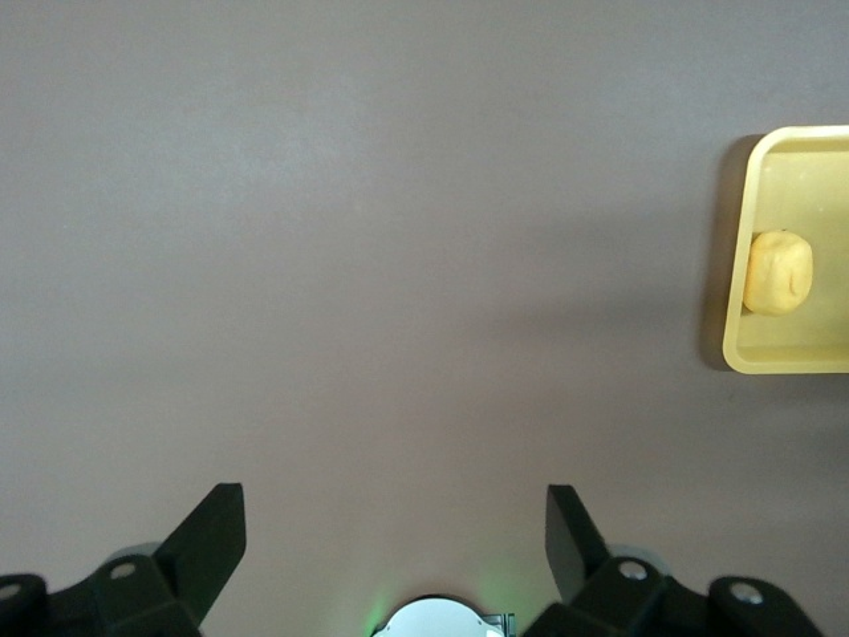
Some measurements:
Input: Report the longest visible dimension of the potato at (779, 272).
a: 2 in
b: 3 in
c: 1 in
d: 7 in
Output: b
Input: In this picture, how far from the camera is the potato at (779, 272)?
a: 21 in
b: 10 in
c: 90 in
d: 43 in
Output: a
